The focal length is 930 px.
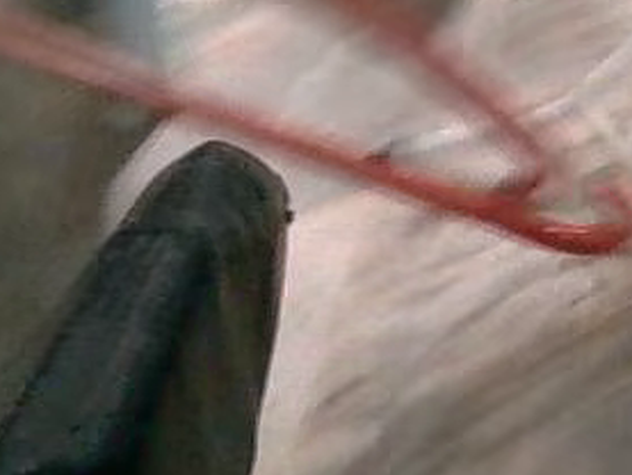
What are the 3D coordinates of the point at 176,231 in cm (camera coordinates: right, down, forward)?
(-1.1, -0.1, 7.9)

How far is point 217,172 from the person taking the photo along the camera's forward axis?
9.2cm

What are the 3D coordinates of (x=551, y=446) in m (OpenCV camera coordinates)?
(0.230, 0.204, 0.896)

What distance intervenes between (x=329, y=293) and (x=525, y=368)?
212mm

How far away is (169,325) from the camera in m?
0.07

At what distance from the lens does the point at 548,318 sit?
95.8 cm

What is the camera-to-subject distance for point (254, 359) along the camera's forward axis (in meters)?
0.09

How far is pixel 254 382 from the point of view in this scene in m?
0.09

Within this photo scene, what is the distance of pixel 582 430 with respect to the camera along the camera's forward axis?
907mm

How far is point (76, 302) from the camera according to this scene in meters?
0.07

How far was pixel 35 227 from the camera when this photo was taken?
36.10 inches

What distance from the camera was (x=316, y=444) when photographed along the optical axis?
34.39 inches

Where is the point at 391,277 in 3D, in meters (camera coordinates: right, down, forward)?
(0.079, 0.041, 0.952)

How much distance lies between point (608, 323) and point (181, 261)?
95.2 centimetres
